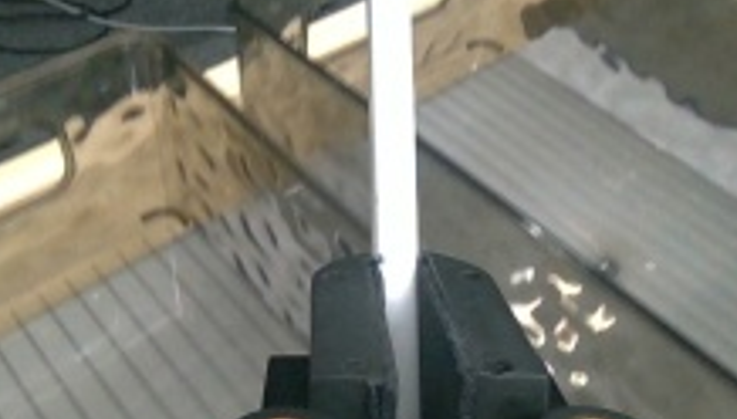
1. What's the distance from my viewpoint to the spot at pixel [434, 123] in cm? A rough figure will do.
Approximately 32 cm.
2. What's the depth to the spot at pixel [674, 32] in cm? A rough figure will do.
Approximately 30 cm.
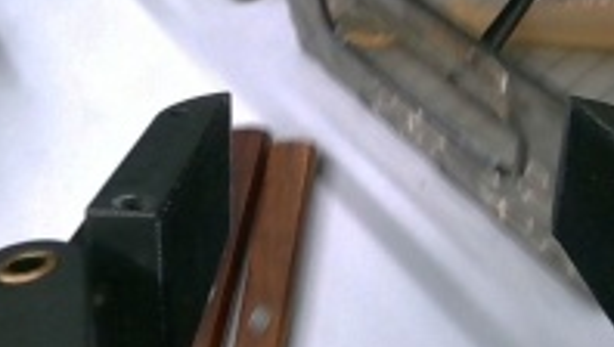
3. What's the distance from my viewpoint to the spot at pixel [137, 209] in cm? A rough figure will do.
Approximately 7 cm.
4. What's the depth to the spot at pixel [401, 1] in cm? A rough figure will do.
Approximately 16 cm.
